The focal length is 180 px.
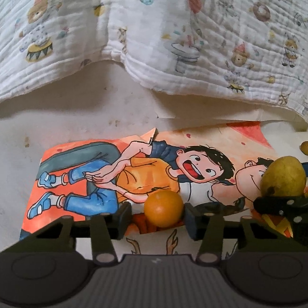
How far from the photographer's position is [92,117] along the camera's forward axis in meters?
0.23

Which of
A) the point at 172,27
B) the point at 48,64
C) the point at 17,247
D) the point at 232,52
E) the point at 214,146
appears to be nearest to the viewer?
the point at 17,247

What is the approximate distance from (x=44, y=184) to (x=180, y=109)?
0.20 meters

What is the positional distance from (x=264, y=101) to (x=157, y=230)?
0.25m

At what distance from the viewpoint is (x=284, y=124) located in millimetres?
303

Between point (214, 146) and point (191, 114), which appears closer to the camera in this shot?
point (191, 114)

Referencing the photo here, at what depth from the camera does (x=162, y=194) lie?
0.480ft

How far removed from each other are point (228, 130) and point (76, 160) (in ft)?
0.80

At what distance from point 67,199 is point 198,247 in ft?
0.45

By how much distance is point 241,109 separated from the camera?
0.25m

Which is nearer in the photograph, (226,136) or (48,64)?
(48,64)

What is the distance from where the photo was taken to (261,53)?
189 millimetres

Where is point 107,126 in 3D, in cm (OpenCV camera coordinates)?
(-6.8, -4.1, 24.7)

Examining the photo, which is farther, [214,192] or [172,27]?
[214,192]

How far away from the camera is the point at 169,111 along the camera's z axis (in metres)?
0.22

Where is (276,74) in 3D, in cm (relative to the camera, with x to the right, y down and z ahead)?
(19.7, -13.3, 21.2)

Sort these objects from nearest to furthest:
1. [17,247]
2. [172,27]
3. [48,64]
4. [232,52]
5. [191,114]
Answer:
[17,247], [172,27], [48,64], [232,52], [191,114]

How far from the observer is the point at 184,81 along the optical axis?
154mm

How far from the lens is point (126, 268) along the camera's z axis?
1.95 inches

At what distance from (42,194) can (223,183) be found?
215mm

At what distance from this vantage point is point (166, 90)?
0.15 metres

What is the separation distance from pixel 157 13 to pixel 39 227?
0.726ft

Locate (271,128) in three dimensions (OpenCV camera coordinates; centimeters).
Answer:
(24.0, -5.6, 30.0)
